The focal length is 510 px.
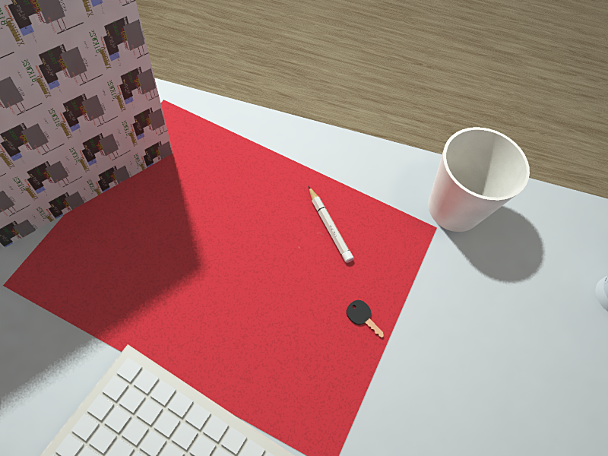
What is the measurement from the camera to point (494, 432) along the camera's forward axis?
47.9 cm

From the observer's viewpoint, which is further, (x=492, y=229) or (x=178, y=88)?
(x=178, y=88)

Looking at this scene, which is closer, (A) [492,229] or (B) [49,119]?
(B) [49,119]

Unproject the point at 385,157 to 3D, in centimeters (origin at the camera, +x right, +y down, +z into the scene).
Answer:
(9.9, -8.5, 61.5)

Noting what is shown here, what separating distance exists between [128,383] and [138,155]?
9.42 inches

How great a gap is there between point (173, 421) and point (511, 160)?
1.364 ft

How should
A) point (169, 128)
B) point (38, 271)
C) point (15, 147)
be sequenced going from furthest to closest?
point (169, 128) → point (38, 271) → point (15, 147)

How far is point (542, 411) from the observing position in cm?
49.1

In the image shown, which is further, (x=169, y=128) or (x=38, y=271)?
(x=169, y=128)

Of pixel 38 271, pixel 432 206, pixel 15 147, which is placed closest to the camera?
pixel 15 147

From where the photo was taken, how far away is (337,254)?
0.55 metres

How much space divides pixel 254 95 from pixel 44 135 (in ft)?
4.72

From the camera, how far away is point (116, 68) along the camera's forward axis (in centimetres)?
44.6

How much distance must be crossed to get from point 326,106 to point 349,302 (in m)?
1.41

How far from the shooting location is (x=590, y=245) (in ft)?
1.91

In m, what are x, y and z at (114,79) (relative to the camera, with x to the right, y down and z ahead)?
(-0.169, -0.132, 0.453)

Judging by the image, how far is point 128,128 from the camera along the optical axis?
51.1cm

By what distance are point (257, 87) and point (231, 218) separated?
4.554 feet

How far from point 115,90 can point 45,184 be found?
11.7cm

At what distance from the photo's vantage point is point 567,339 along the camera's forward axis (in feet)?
1.73

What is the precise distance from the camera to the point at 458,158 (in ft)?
1.83

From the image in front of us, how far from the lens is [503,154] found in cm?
53.6

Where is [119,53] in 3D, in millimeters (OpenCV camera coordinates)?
(-158, -149, 436)
